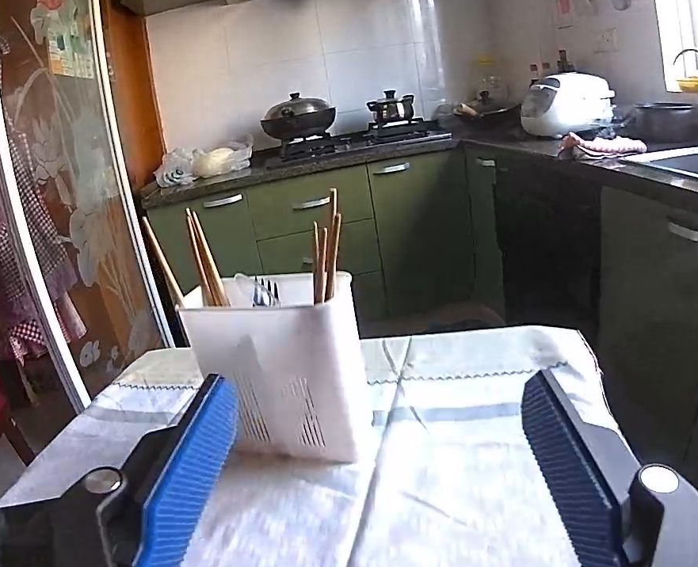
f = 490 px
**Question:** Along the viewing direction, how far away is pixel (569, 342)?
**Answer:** 515 millimeters.

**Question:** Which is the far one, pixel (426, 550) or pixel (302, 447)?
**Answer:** Pixel (302, 447).

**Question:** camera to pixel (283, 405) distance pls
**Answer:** 394 millimeters.

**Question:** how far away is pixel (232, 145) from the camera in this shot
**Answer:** 2049 millimeters.

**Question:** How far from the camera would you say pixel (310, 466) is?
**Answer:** 411 millimeters.

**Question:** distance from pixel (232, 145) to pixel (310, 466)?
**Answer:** 1871 millimeters.

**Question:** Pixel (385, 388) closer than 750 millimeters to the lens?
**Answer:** Yes.

